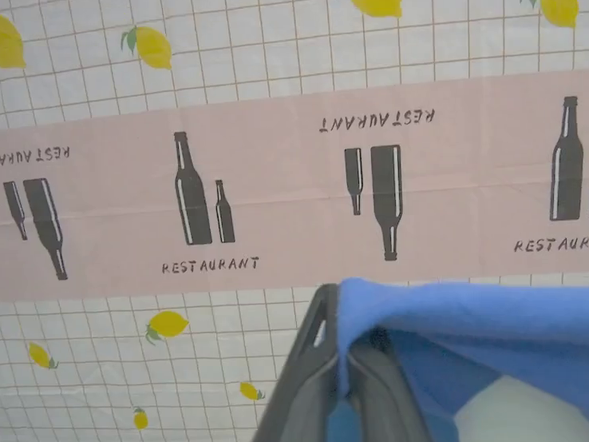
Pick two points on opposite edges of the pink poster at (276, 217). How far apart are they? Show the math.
Actual size ≈ 30.1 cm
Edge pixels: (268, 99), (281, 286)
Apparent size = sqrt((281 - 268)^2 + (286 - 99)^2) = 187 px
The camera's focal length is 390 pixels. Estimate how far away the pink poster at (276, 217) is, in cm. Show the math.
Depth = focal length * actual size / apparent size = 390 * 30.1 / 187 = 62.8 cm
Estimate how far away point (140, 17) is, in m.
0.58
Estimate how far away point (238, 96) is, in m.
0.60
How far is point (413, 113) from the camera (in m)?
0.59
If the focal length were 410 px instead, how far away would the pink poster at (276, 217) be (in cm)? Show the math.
Depth = focal length * actual size / apparent size = 410 * 30.1 / 187 = 66.0 cm
